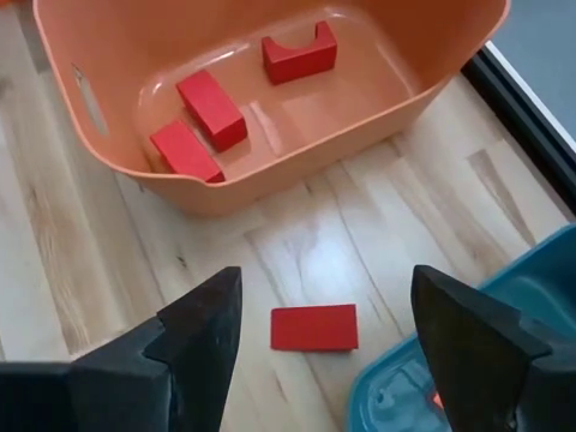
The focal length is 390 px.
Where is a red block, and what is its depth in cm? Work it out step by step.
Location: (315, 327)
Edge pixels: (270, 328), (358, 328)
Apparent span = 358 - 270 = 88 px
Real span ~ 6.4 cm
Distance from the camera = focal length * real span / apparent span = 390 * 6.4 / 88 = 28.4 cm
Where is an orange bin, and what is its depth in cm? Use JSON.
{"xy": [258, 108], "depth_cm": 34.6}
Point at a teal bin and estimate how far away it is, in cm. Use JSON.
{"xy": [556, 279], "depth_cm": 28.0}
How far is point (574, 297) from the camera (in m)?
0.28
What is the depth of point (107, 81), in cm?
32.4
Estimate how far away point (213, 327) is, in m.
0.08
